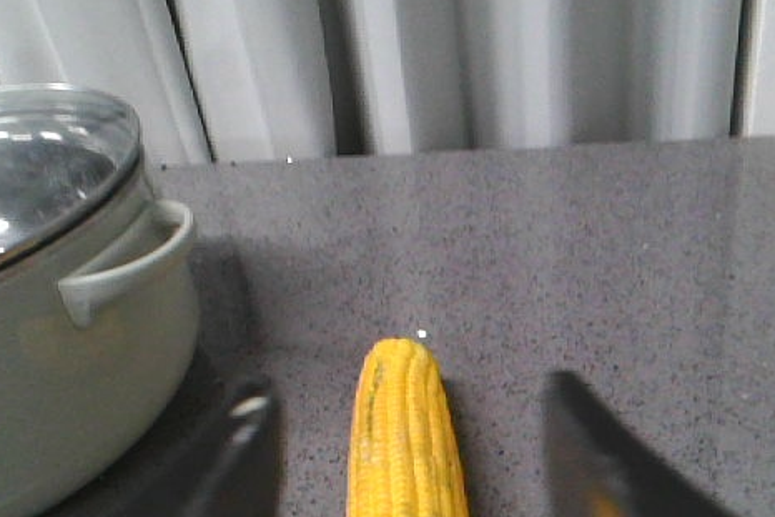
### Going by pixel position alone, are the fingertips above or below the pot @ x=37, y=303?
below

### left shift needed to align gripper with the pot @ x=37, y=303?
yes

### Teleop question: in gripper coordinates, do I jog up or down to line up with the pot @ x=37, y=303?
down

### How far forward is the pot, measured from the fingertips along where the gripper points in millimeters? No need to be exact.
206

